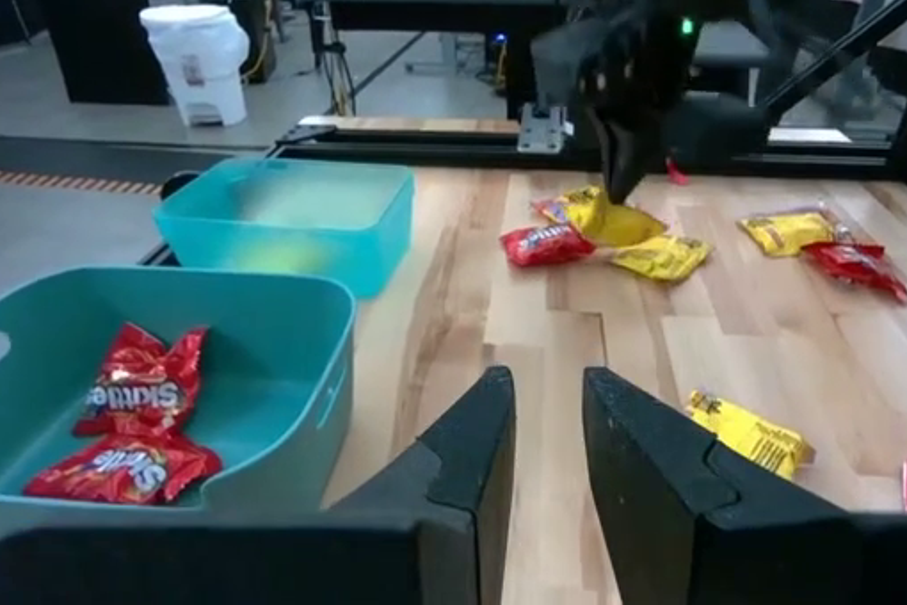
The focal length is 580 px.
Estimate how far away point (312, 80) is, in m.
4.185
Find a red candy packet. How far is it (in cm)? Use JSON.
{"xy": [146, 388], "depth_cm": 33.2}
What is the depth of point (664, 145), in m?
0.401
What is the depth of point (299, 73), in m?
4.278
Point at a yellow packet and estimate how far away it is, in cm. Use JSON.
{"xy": [763, 442], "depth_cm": 30.9}
